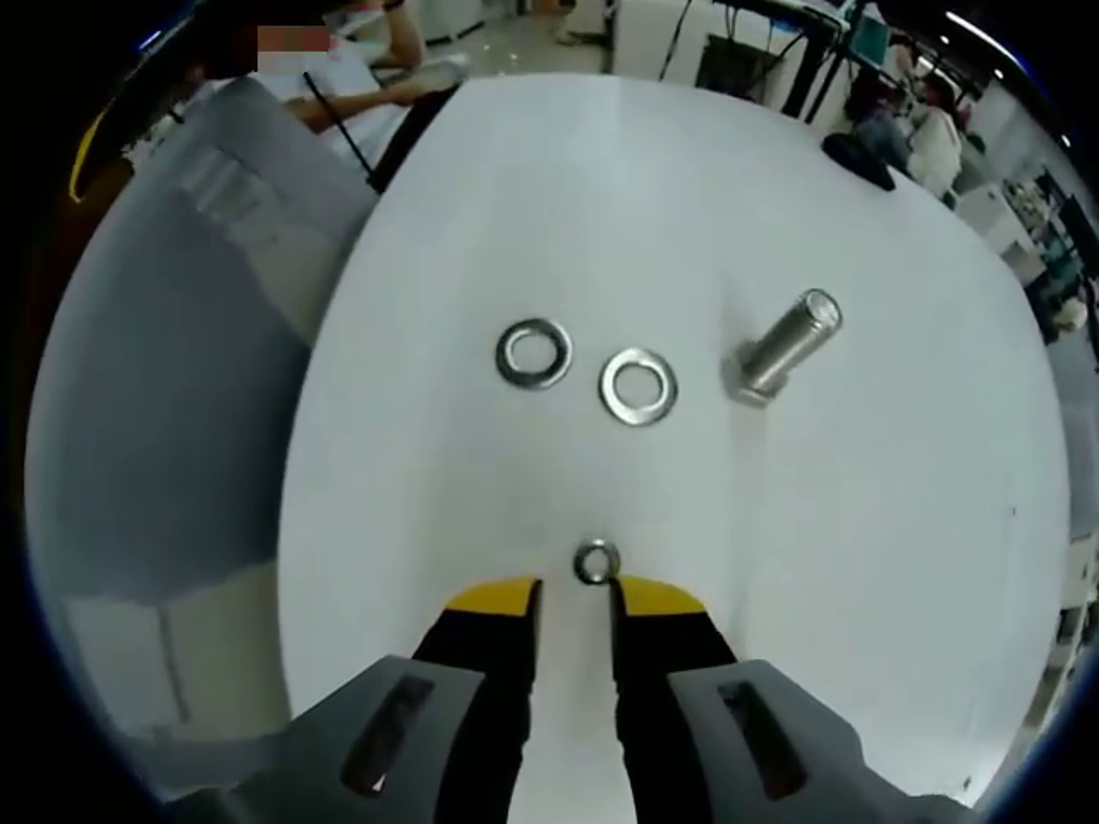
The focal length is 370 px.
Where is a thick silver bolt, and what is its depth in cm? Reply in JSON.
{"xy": [811, 321], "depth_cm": 9.9}
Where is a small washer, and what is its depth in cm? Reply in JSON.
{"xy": [636, 416], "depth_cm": 15.3}
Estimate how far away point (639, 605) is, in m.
0.08
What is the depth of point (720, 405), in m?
0.15
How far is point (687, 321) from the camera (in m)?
0.17
